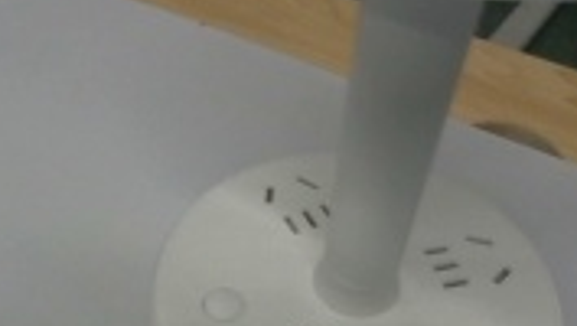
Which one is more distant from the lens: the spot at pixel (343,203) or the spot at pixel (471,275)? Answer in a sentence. For the spot at pixel (343,203) versus the spot at pixel (471,275), the deeper object is the spot at pixel (471,275).
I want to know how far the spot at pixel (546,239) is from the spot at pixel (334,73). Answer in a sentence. Taking depth into account, the spot at pixel (546,239) and the spot at pixel (334,73) are 12.2 centimeters apart.
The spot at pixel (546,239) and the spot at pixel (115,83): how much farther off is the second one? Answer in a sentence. The depth gap between the spot at pixel (546,239) and the farther spot at pixel (115,83) is 5.0 centimeters.
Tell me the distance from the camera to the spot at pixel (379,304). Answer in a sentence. The spot at pixel (379,304) is at a depth of 19.6 centimeters.
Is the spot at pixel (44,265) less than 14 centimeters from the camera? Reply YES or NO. NO.
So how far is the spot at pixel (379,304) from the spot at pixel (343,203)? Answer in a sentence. The spot at pixel (379,304) and the spot at pixel (343,203) are 3.6 centimeters apart.
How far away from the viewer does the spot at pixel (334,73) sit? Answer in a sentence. From where the picture was taken, the spot at pixel (334,73) is about 33.5 centimeters away.
